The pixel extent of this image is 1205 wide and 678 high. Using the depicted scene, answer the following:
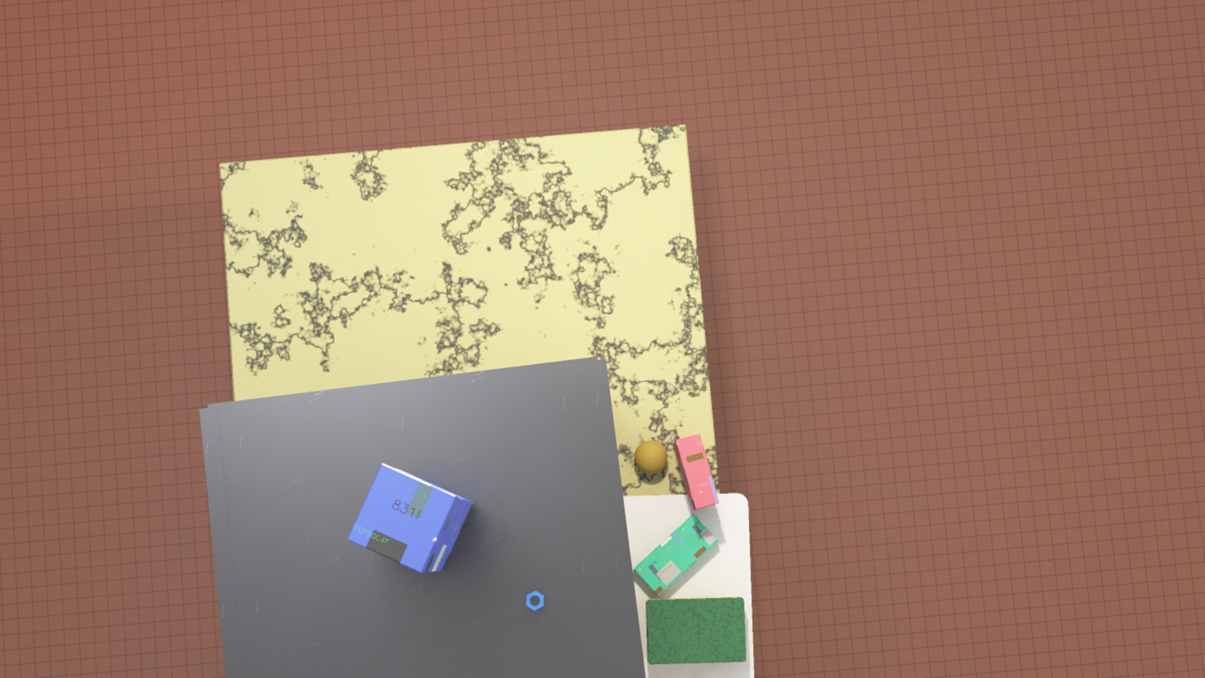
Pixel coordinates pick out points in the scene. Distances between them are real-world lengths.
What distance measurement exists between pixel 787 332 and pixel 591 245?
2.962 ft

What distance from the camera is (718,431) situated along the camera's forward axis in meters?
2.978

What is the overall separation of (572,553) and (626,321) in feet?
1.625

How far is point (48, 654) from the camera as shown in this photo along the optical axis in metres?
2.935

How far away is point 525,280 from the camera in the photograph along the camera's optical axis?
84.89 inches

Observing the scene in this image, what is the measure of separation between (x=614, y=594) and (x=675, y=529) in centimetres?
41.8

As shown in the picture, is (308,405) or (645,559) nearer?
(308,405)

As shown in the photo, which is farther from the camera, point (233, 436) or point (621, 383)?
point (621, 383)

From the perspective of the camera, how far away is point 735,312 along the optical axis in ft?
9.848

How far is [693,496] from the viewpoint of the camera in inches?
80.65

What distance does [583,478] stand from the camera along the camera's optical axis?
5.652ft

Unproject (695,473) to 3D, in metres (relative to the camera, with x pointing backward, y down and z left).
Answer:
(-2.052, 0.155, -0.107)

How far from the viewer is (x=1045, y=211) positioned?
302.2 centimetres

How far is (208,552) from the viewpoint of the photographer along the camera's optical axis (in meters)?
2.955

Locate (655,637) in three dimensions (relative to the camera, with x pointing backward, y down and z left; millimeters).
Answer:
(-2070, 346, -61)

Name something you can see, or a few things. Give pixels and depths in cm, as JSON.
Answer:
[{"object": "ball", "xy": [651, 457], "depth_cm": 209.1}]

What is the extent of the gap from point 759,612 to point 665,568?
2.912ft

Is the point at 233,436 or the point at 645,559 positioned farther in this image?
the point at 645,559
